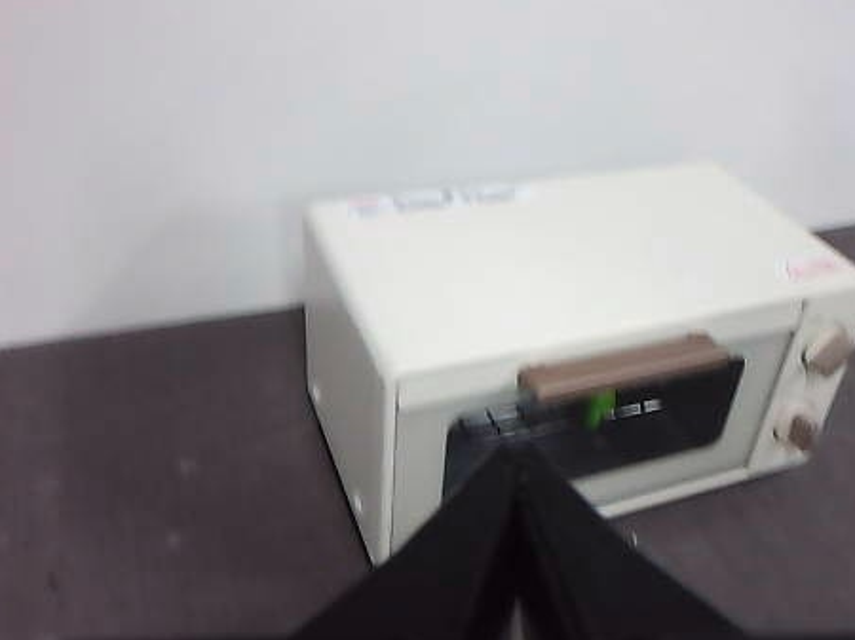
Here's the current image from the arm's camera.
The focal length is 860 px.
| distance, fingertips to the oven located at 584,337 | 39.6 cm |
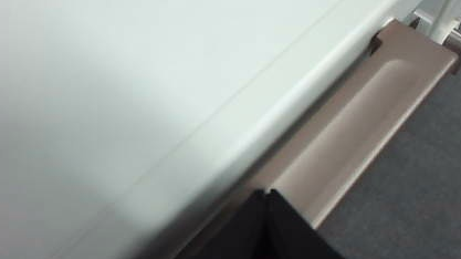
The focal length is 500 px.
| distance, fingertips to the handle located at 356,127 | 4.8 cm |
